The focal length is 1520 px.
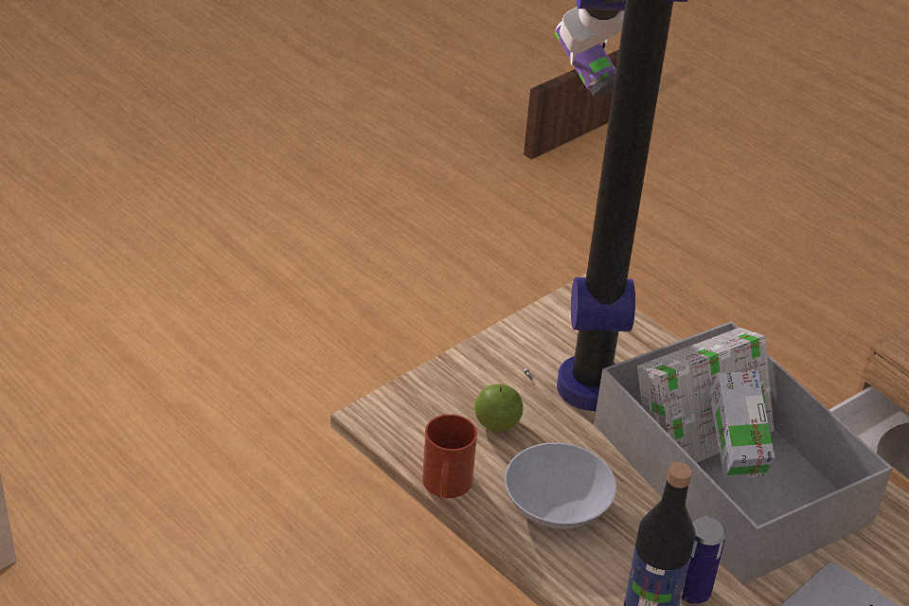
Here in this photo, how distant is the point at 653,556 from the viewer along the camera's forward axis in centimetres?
201.9

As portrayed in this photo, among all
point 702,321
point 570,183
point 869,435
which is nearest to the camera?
point 869,435

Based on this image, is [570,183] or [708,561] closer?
[708,561]

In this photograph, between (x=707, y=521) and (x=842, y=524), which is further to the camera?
(x=842, y=524)

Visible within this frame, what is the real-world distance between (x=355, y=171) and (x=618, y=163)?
237.7cm

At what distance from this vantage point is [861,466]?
230.4 centimetres

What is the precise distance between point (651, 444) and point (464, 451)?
294 millimetres

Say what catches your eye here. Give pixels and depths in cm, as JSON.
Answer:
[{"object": "mug", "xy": [449, 455], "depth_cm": 225.6}, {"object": "box", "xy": [741, 424], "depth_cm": 224.2}]

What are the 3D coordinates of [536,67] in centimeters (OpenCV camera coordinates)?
(27.2, -78.2, 504.2)

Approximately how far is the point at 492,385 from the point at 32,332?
1.84 meters

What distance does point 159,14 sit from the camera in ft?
16.97

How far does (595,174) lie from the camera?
457.1 cm

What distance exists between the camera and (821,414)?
2.35m

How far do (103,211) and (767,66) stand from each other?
2.29m

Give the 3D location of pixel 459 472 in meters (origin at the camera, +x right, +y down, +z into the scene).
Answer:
(0.008, 0.256, 2.283)

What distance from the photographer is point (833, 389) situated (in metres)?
3.88

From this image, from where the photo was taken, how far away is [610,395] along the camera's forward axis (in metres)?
2.39

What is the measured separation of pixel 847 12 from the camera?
215.40 inches
